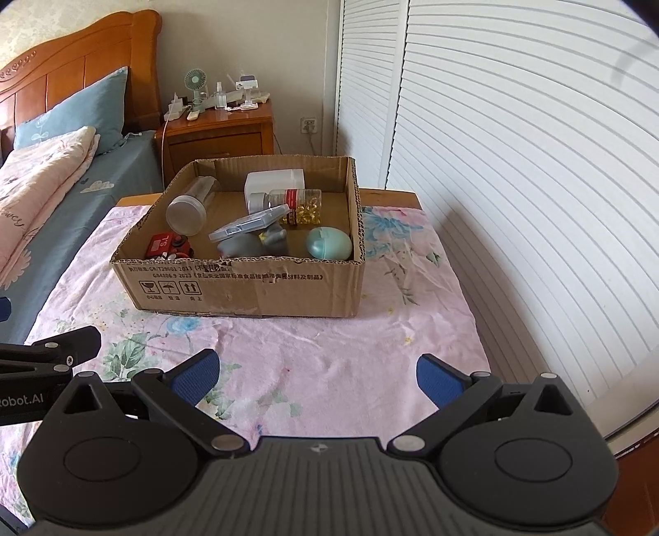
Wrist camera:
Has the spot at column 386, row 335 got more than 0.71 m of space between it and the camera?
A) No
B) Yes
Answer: A
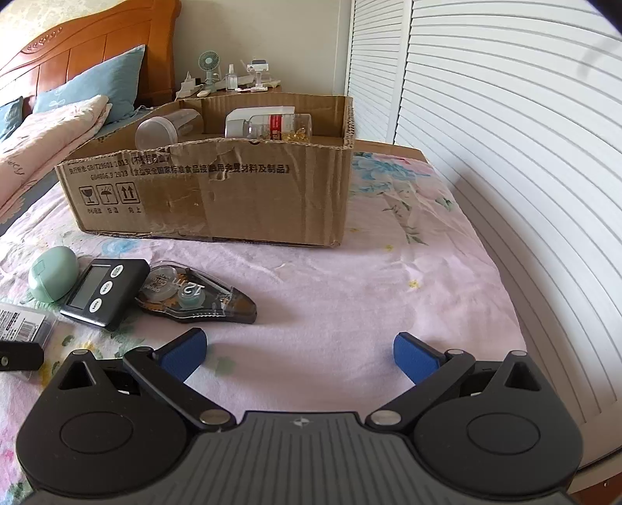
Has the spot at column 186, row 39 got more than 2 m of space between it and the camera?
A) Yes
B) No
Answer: B
